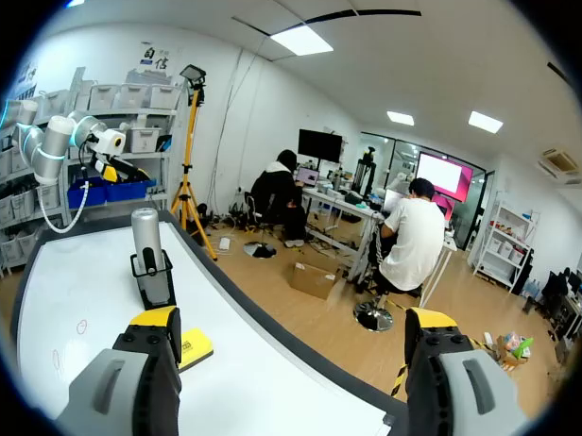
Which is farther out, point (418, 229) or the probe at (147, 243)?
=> Point (418, 229).
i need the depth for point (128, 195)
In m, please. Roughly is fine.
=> 1.37 meters.
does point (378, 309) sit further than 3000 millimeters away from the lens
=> No.
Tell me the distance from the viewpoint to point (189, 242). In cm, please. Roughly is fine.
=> 58 centimeters.
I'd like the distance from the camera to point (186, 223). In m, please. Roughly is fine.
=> 2.11 meters.
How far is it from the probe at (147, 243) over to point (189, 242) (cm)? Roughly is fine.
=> 36 centimeters.
